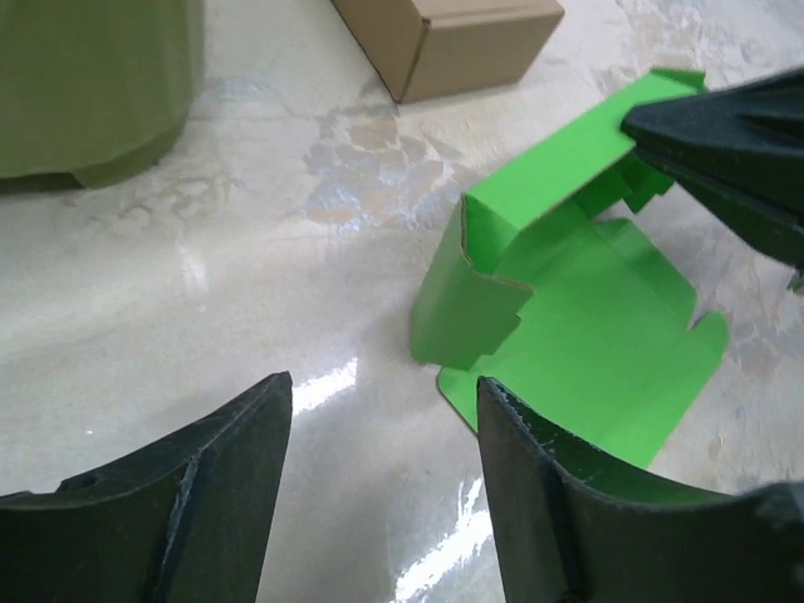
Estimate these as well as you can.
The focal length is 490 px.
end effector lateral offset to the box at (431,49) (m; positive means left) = -0.020
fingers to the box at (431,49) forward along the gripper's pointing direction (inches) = 6.8
